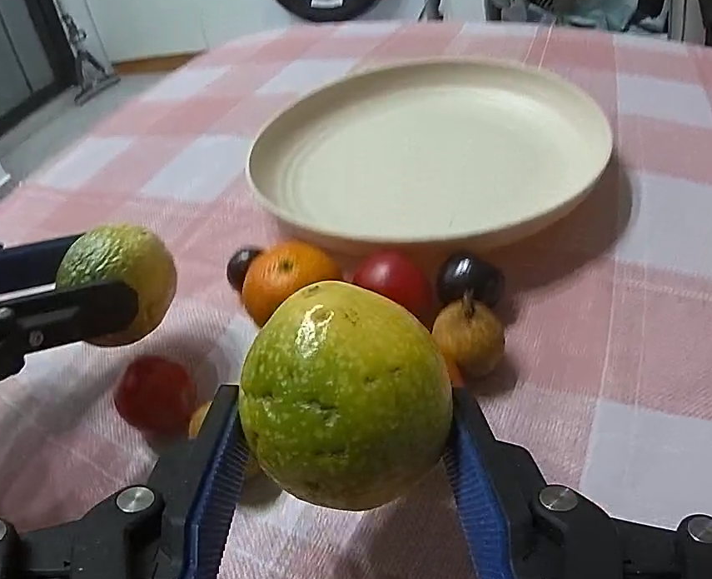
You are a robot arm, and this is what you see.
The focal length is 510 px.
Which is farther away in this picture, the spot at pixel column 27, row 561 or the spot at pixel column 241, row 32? The spot at pixel column 241, row 32.
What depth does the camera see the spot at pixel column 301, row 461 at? 90 mm.
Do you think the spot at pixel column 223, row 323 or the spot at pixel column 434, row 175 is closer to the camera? The spot at pixel column 223, row 323.
